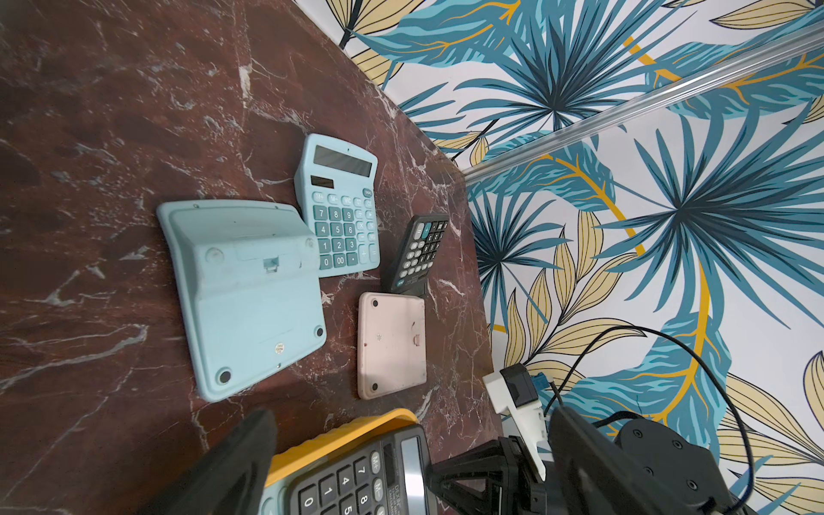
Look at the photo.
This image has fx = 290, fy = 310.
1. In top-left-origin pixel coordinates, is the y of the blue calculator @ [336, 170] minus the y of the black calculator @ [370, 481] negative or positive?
Negative.
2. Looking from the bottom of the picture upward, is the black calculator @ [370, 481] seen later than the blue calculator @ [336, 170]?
No.
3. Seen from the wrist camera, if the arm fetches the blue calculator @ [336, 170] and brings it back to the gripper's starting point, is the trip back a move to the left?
No.
